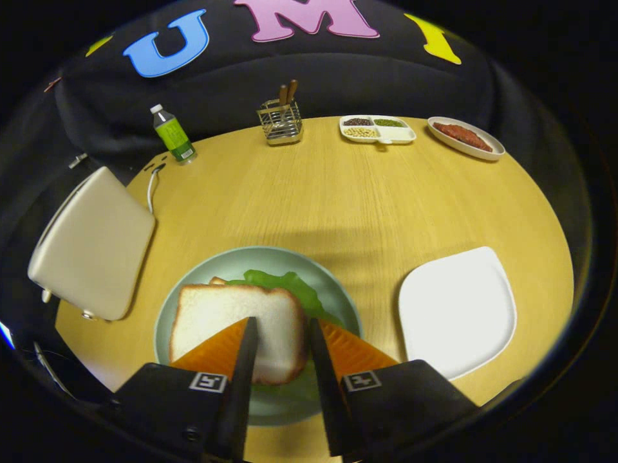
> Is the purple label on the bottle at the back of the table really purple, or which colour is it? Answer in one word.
Green
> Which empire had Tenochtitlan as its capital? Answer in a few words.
The Aztec Empire
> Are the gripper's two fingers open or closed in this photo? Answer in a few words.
Open, with a gap between
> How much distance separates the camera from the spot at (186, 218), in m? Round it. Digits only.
0.31
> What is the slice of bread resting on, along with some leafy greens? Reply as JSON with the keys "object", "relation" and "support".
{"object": "slice of bread", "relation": "on", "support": "round plate"}
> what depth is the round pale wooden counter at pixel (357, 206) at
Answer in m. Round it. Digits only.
0.27
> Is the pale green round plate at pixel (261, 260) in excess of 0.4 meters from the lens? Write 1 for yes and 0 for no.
0
